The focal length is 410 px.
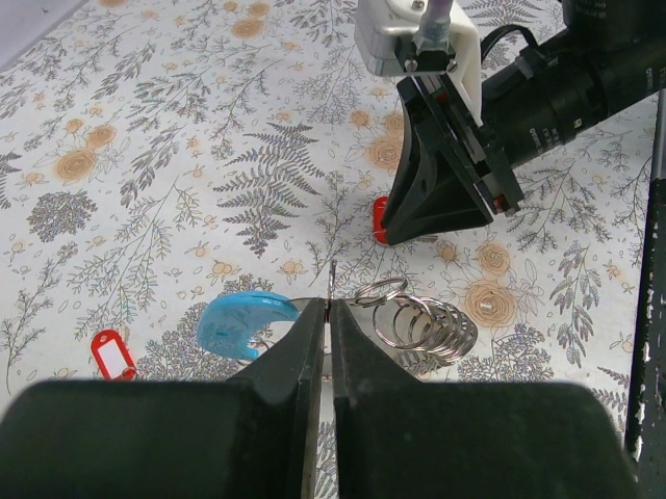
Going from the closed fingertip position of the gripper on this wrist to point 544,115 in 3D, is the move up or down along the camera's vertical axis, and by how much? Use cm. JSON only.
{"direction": "up", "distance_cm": 9.6}

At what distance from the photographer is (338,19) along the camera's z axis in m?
0.501

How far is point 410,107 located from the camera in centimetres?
23.8

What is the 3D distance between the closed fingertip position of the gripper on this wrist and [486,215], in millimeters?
170

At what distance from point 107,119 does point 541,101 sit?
0.418 m

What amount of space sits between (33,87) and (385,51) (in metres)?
0.471

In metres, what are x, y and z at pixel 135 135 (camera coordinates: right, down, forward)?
(-0.207, -0.124, 0.416)

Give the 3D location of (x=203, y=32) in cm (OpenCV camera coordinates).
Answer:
(-16.3, -27.5, 49.6)

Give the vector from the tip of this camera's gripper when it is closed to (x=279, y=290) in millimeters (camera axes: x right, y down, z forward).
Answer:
(-42, 10, 180)

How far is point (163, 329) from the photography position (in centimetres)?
31.7

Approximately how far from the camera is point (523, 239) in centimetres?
34.5

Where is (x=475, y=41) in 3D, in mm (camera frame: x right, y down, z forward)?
(63, -97, 182)

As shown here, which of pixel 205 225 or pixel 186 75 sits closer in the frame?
pixel 205 225

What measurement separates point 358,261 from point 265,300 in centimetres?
18.2

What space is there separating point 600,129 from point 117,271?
1.567 feet

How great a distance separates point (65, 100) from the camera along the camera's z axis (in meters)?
0.445

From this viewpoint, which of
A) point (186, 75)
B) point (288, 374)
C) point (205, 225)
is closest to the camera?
point (288, 374)

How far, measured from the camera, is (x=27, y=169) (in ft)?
1.308

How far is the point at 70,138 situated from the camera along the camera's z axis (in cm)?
41.7

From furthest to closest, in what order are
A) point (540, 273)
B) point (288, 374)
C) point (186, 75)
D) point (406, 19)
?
point (186, 75), point (540, 273), point (406, 19), point (288, 374)

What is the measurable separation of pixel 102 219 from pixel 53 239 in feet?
0.146

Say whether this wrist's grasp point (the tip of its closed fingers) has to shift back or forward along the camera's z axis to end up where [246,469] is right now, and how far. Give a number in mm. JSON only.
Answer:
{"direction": "back", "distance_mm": 112}

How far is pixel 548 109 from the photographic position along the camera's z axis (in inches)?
8.70

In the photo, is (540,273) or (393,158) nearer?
(540,273)

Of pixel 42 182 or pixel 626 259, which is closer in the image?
pixel 626 259

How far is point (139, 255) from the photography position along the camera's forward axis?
1.144ft

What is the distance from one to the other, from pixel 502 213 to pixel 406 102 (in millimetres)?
170
